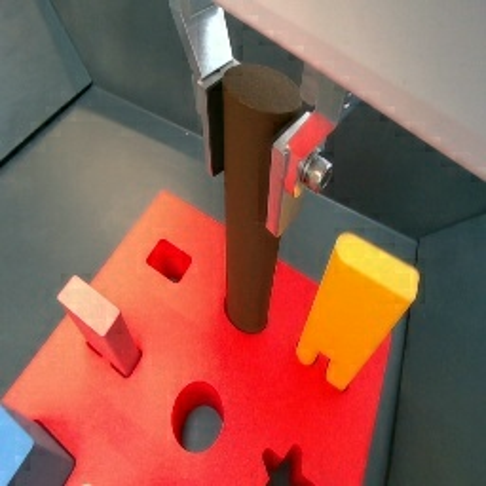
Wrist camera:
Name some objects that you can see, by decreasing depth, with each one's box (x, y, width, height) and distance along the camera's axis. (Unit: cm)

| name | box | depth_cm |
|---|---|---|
| red board with holes | [4, 194, 385, 292] | 29.6 |
| pink rectangular block | [57, 275, 83, 101] | 17.7 |
| yellow block | [296, 234, 124, 155] | 14.5 |

